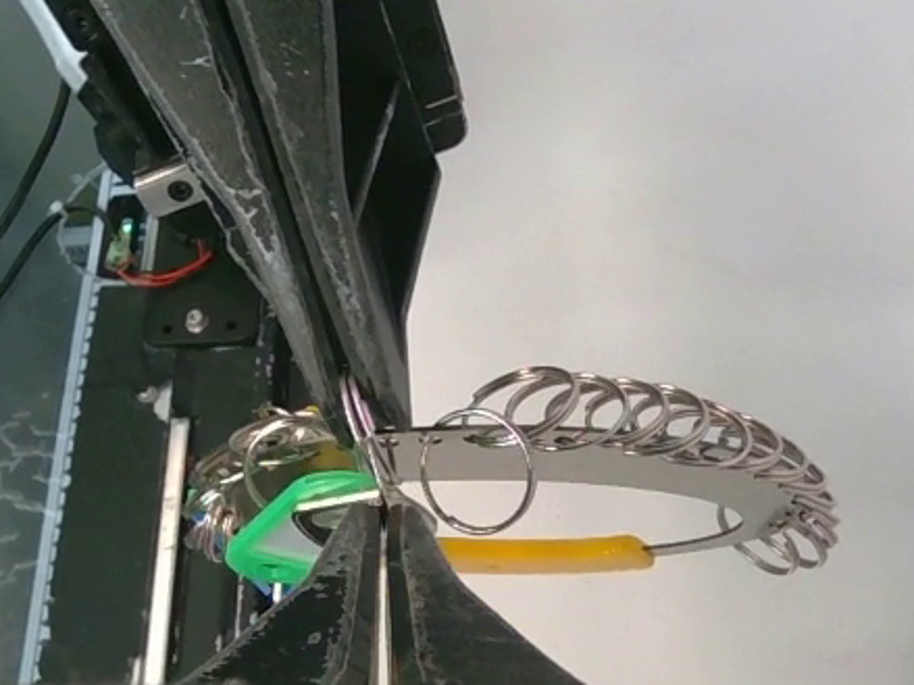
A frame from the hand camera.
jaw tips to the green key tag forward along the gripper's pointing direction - 0.015 m.
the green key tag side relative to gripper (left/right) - Left.
